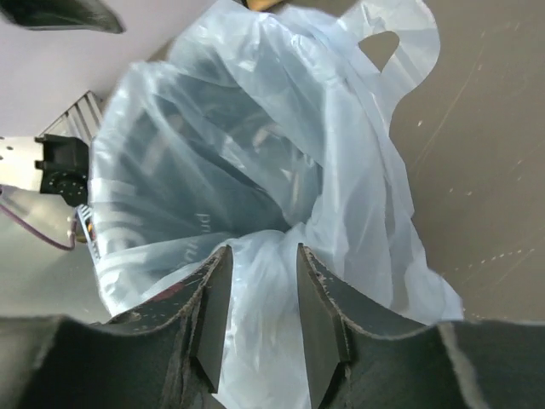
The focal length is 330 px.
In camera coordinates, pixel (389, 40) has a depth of 20 in.
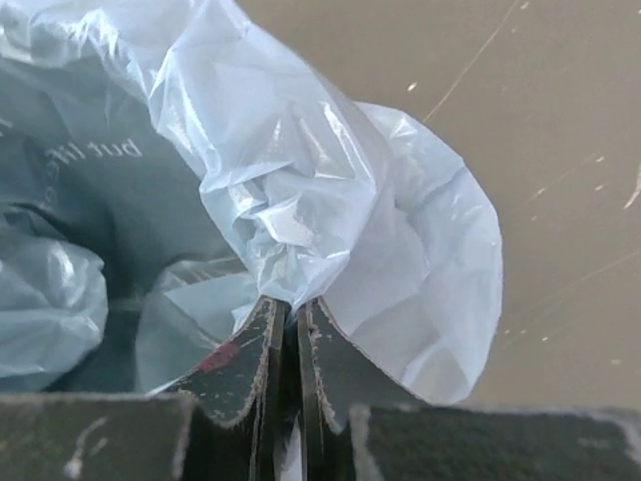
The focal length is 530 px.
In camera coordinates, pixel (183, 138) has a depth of 5 in.
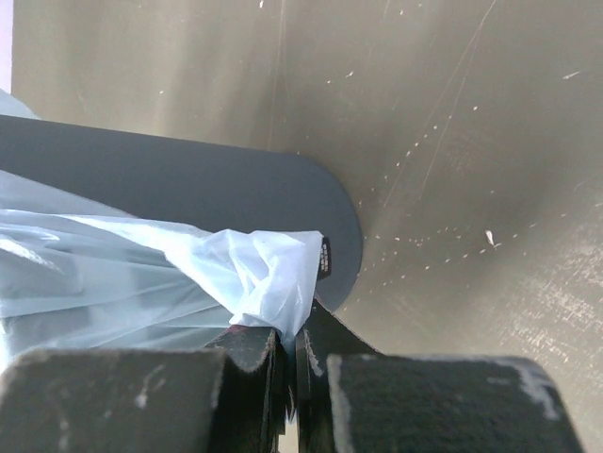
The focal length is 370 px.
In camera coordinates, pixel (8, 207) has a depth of 5 in.
